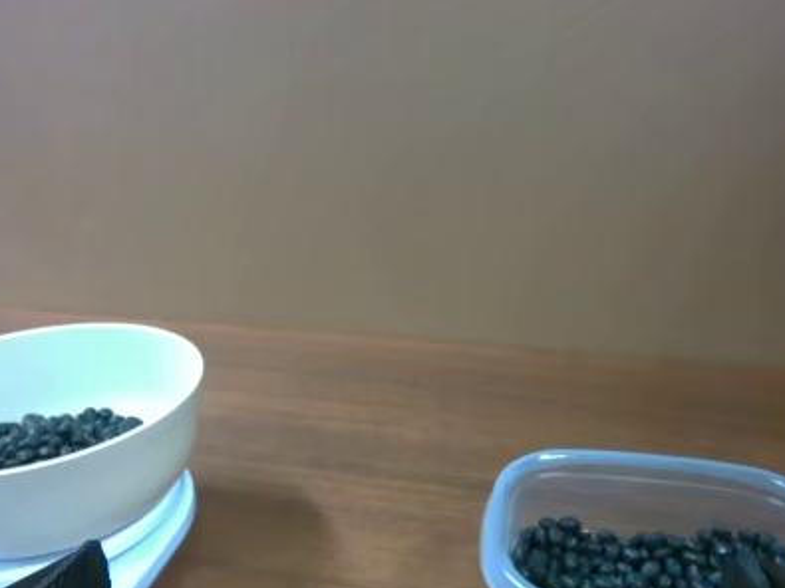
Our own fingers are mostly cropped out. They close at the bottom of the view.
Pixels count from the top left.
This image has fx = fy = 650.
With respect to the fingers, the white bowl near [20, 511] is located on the left.
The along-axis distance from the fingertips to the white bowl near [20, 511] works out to 151 mm.
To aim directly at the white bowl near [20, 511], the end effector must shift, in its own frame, down.
